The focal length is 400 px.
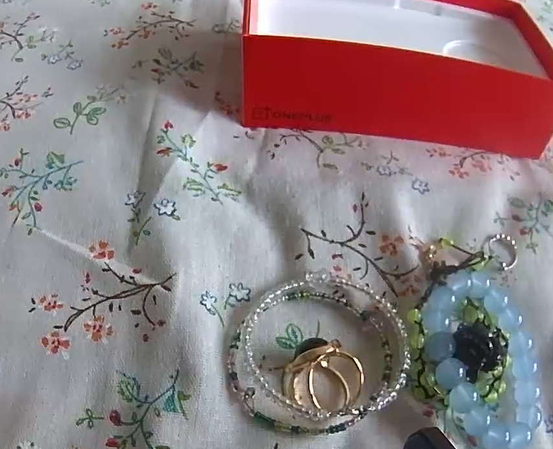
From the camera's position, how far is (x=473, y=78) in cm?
21.8

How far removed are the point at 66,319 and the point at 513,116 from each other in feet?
0.80

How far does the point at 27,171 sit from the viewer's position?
217 mm

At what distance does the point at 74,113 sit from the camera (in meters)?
0.24

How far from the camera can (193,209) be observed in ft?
0.67

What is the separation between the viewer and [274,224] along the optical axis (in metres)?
0.21

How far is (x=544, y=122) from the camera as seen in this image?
0.23 meters

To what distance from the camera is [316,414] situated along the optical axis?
160 mm

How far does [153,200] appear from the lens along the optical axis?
20.3 centimetres

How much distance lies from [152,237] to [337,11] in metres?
0.18

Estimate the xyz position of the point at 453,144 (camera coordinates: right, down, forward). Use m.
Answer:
(0.101, -0.047, 0.255)

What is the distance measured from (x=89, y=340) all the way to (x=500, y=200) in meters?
0.21

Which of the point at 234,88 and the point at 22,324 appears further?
the point at 234,88

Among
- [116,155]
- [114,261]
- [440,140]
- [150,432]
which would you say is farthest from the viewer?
[440,140]

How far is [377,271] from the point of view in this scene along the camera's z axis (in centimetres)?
20.1

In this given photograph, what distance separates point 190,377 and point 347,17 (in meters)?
0.22

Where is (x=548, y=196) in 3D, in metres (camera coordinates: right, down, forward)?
(0.153, -0.020, 0.236)

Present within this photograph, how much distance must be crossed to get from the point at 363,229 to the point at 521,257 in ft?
0.27

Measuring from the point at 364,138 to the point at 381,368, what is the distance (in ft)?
0.42

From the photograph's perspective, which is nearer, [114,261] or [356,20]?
[114,261]

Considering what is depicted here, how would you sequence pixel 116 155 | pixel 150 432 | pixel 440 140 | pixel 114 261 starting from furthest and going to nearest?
pixel 440 140, pixel 116 155, pixel 114 261, pixel 150 432

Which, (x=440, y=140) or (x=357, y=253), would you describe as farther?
(x=440, y=140)

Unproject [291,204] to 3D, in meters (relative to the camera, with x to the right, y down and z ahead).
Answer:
(0.007, -0.009, 0.215)
